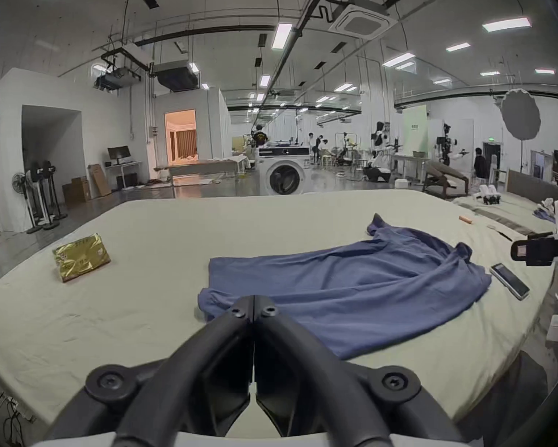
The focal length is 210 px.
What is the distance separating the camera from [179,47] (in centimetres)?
515.8

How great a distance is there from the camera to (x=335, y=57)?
6.957 metres

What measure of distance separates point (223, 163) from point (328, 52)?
28.673ft

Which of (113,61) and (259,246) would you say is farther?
(113,61)

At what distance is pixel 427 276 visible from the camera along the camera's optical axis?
1.276 ft

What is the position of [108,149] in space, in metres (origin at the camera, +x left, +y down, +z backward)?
(4.519, -1.926, -3.928)

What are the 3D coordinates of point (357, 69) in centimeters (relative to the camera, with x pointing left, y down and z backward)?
(-337.4, -597.9, -629.4)

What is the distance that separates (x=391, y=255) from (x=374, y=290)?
156 millimetres

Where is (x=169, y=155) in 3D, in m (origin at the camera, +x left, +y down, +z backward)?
(3.805, -2.361, -6.239)

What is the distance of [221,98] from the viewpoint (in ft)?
20.348

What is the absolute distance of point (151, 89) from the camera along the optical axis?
15.947 ft

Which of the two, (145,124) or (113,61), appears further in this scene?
(145,124)

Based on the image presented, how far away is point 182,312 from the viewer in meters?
0.317

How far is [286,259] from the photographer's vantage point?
1.633 feet

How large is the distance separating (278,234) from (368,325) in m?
0.402

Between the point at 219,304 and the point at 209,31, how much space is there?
5398 millimetres

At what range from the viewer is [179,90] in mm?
5312

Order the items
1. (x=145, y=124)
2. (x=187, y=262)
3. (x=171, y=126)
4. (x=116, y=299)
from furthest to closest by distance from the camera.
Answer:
(x=171, y=126)
(x=145, y=124)
(x=187, y=262)
(x=116, y=299)

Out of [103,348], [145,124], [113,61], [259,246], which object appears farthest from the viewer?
[145,124]

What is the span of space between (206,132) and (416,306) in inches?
281.68

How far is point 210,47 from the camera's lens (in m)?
5.715

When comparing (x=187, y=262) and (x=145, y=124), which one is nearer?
(x=187, y=262)

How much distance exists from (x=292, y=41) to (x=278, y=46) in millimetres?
447
